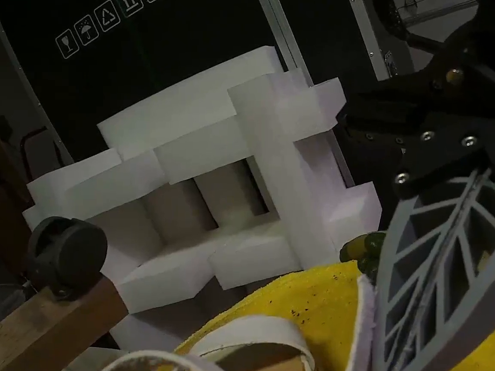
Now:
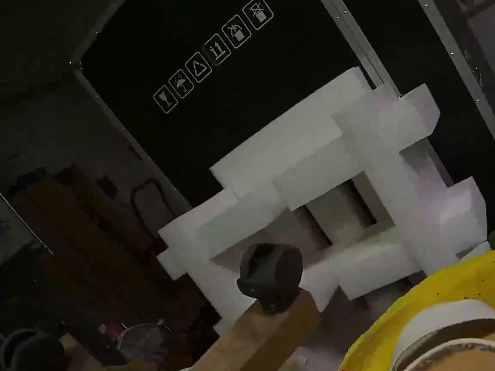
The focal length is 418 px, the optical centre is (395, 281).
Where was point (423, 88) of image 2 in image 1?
[336, 82]
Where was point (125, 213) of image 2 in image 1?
[14, 159]
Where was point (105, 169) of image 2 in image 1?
[3, 109]
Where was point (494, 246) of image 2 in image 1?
[343, 259]
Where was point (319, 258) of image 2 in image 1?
[201, 240]
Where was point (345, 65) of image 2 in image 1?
[259, 41]
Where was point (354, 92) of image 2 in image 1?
[260, 71]
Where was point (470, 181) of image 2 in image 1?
[369, 186]
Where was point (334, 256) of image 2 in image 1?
[216, 240]
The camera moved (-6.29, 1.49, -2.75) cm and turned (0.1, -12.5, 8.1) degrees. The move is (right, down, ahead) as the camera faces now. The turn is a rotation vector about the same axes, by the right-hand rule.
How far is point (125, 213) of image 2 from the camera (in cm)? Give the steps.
Match in image 1: (14, 159)
Lens distortion: too large to triangulate
Depth by eye ≈ 265.7 cm
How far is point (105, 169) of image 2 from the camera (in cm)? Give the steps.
Match in image 1: (3, 109)
Lens distortion: too large to triangulate
Depth by eye ≈ 267.3 cm
